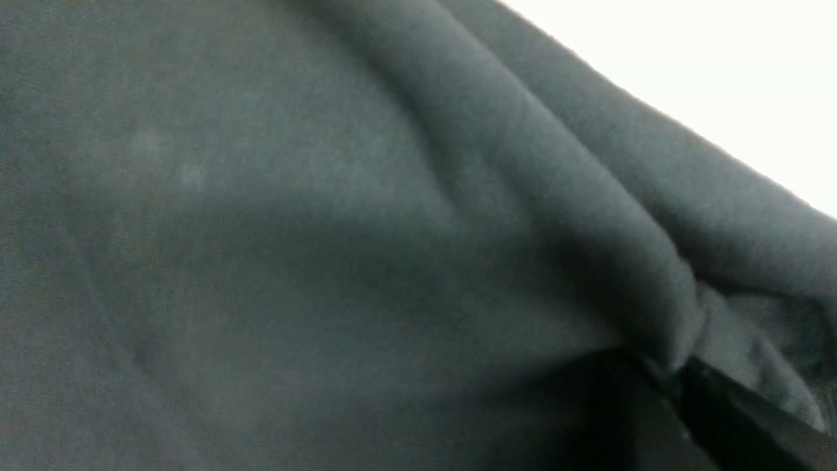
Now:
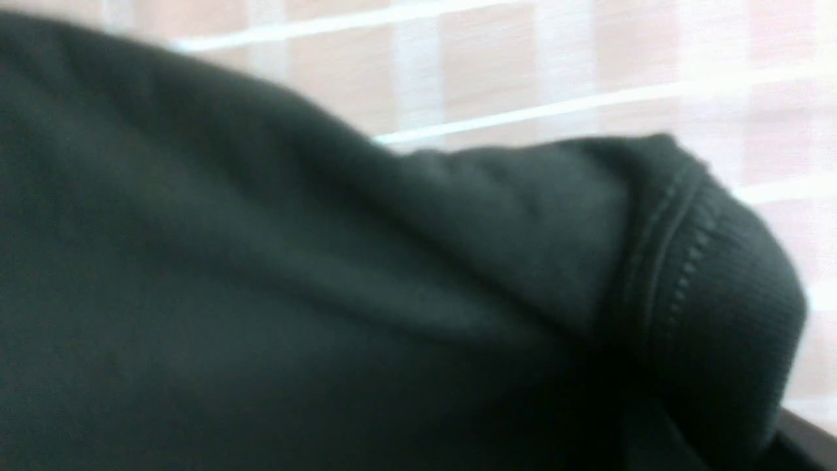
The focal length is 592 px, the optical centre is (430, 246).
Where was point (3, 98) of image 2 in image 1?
out of view
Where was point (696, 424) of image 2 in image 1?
on the gripper
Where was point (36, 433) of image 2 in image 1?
[207, 431]
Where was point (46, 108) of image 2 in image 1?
out of view
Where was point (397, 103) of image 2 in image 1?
out of view
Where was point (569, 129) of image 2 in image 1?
out of view
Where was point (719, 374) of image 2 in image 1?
on the gripper
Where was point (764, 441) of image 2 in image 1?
on the gripper
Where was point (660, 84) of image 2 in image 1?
out of view
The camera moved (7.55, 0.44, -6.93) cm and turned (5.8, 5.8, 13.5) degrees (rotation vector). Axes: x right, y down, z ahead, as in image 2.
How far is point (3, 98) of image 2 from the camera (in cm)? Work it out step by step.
Same point in image 1: out of view, so can't triangulate
Estimated depth ≈ 19.2 cm
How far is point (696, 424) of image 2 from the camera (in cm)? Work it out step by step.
Same point in image 1: it moves with the camera, so can't triangulate
Estimated depth ≈ 9.1 cm
